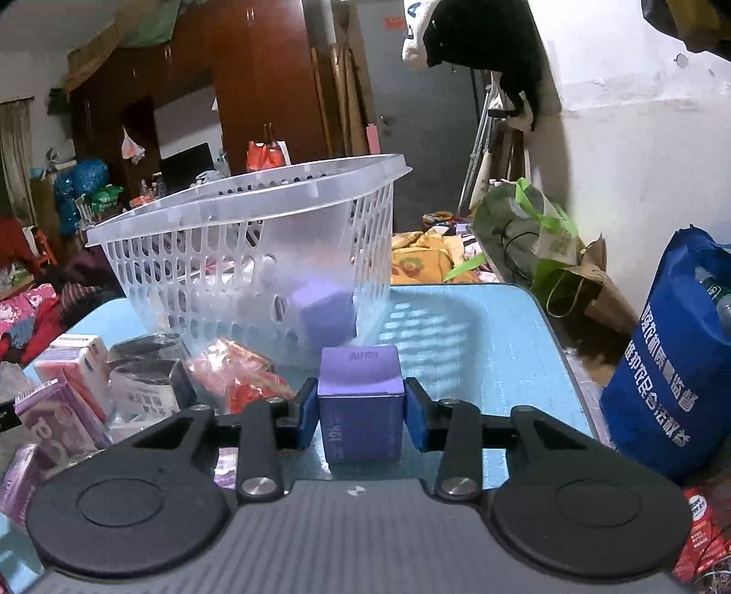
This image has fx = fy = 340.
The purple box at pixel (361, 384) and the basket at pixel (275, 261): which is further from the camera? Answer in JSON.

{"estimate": "basket"}

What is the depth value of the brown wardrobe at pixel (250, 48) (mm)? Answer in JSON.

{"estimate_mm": 1818}

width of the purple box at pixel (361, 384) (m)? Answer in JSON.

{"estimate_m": 0.031}

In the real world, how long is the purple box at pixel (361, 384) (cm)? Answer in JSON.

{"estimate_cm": 4.8}

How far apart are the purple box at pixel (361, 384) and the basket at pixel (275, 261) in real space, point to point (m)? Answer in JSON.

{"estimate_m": 0.103}

